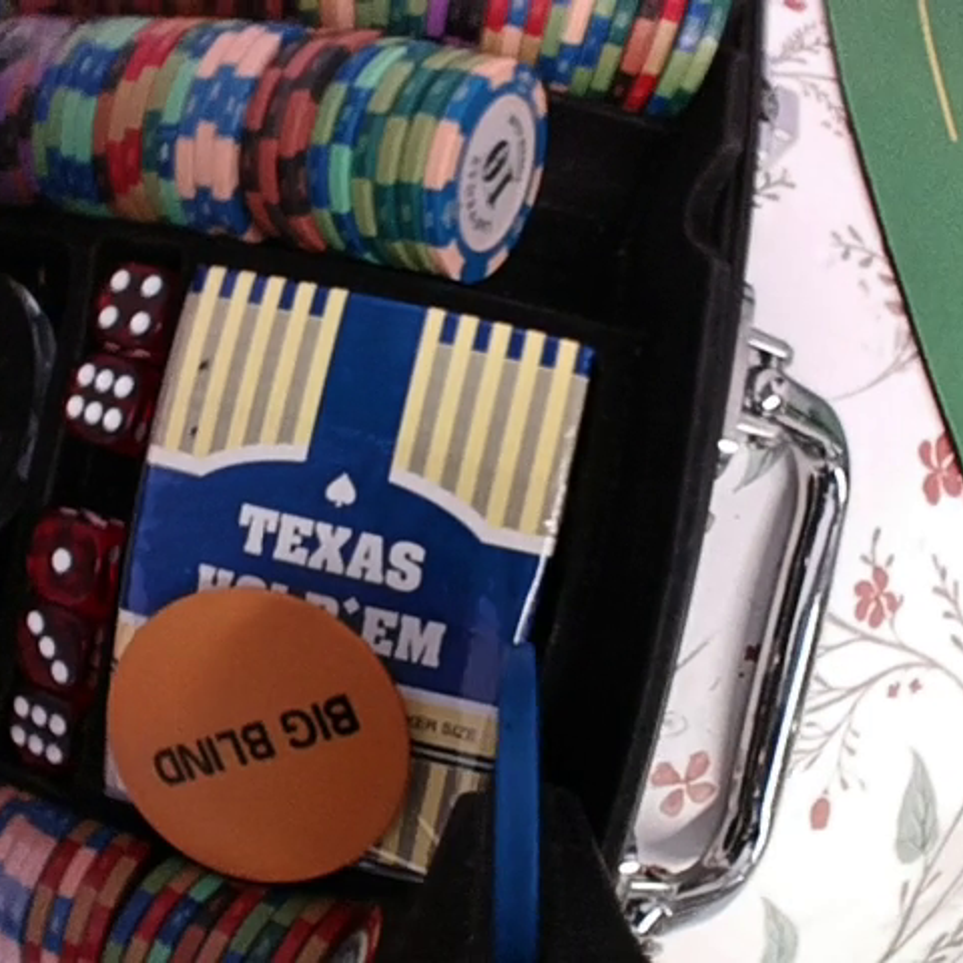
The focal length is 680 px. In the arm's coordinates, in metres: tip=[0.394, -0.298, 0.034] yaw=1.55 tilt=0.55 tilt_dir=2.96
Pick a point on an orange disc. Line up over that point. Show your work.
Orange disc: at (259, 723)
Going straight down, the gripper lands at: (500, 755)
Gap right in the picture ≈ -0.038 m
Gap up in the picture ≈ 0.015 m
Picture right, in the arm's axes = (cos(yaw), sin(yaw)) = (cos(1.55), sin(1.55)) = (0.021, 1.000)
Picture up, in the arm's axes = (-sin(yaw), cos(yaw)) = (-1.000, 0.021)
Move = gap right × picture right + gap up × picture up = -0.038 × (0.021, 1.000) + 0.015 × (-1.000, 0.021) = (-0.016, -0.038) m
Goal = tip + move = (0.394, -0.298) + (-0.016, -0.038) = (0.378, -0.336) m
Length of the move = √((-0.016)² + (-0.038)²) = 0.041 m
Lined up before moving (within 0.02 m)? 0.041 ≥ 0.02, so no
